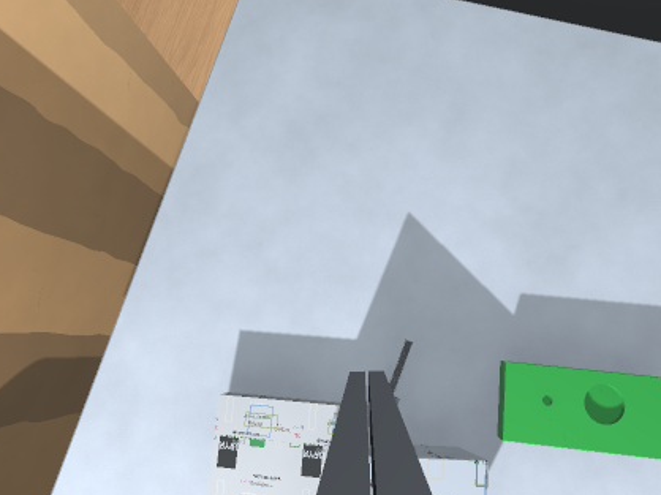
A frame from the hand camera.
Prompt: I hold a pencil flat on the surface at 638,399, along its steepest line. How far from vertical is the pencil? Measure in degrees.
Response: 90

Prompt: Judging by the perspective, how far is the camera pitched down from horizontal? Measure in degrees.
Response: 78

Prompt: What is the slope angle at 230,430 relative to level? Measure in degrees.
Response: 0

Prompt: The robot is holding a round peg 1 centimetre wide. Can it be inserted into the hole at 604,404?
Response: Yes.

